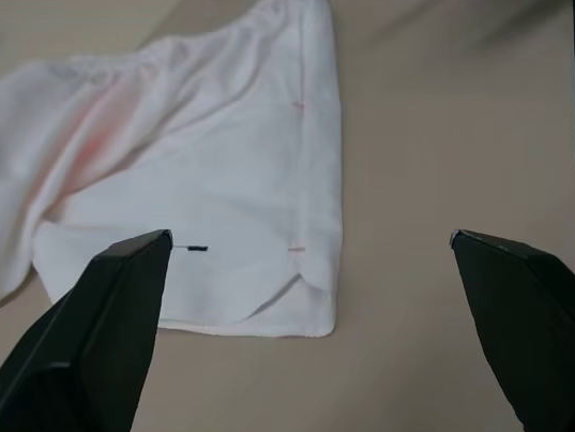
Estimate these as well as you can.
Q: Work out how far the point at 523,311 is from the camera's viewpoint.
A. 0.036 m
B. 0.076 m
A: B
Q: The point at 201,272 — depth?
A. 0.243 m
B. 0.409 m
A: A
Q: Which is closer: the point at 288,1, the point at 286,203?
A. the point at 286,203
B. the point at 288,1
A: A
Q: Which is closer to the camera if you compare the point at 118,183 and the point at 97,294?
A. the point at 97,294
B. the point at 118,183
A: A
